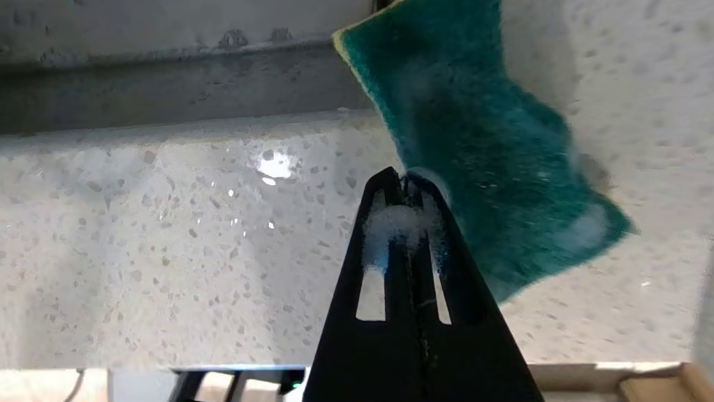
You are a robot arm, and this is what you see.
Any rectangular green-faced sponge in view?
Yes.
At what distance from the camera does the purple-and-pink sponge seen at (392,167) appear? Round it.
I don't see any purple-and-pink sponge in this image.
From where this photo was taken, how far away is the surface at (542,324)? Round it.
The distance from the camera to the surface at (542,324) is 0.17 metres.
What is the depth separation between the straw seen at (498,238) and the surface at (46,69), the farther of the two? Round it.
I can't answer that: there isn't a straw in the photo.
